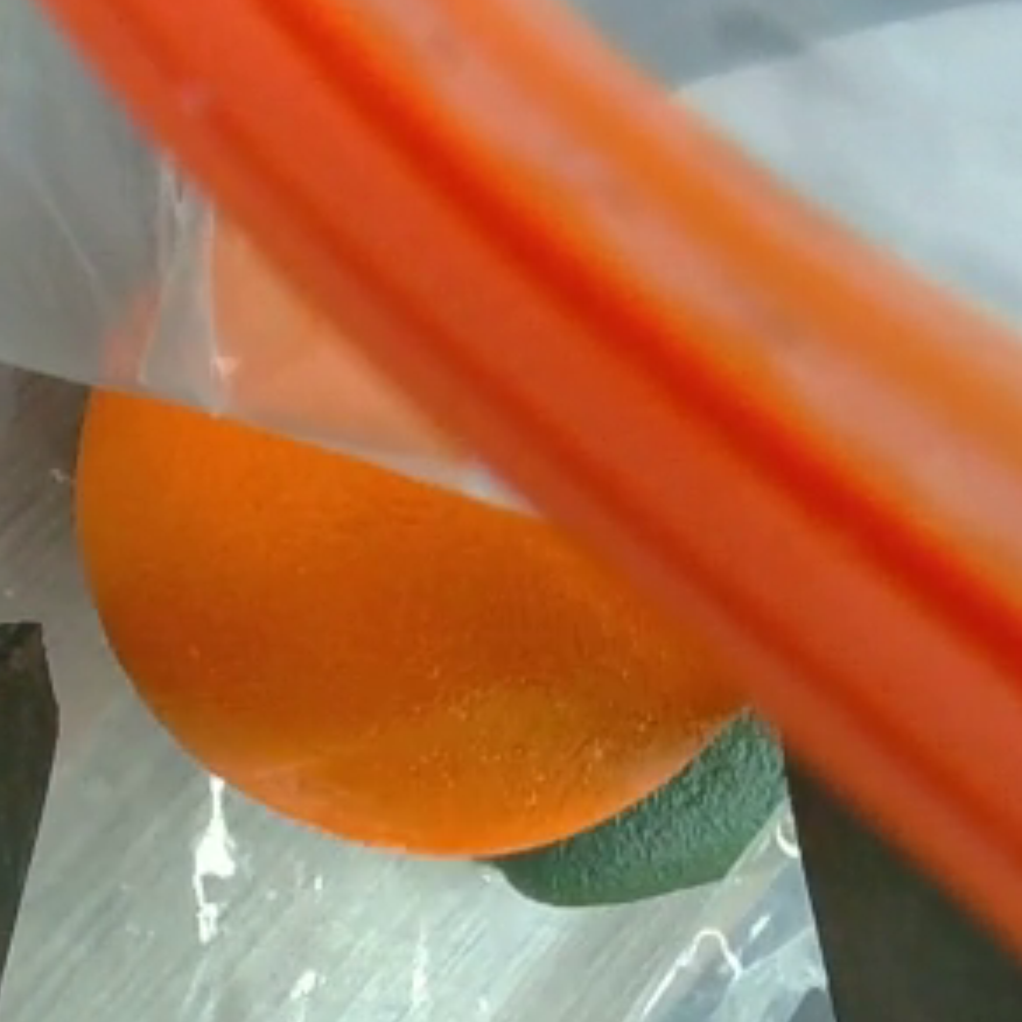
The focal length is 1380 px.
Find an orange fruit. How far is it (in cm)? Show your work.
Pixel: (383, 652)
Edges: (324, 826), (437, 488)
Apparent span = √((437 - 324)² + (826 - 488)²) = 356 px
True span ≈ 3.5 cm
Distance from the camera = focal length · true span / apparent span = 1380 · 3.5 / 356 = 13.6 cm
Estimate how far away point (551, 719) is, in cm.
12.9
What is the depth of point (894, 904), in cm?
11.4
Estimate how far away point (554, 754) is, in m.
0.13
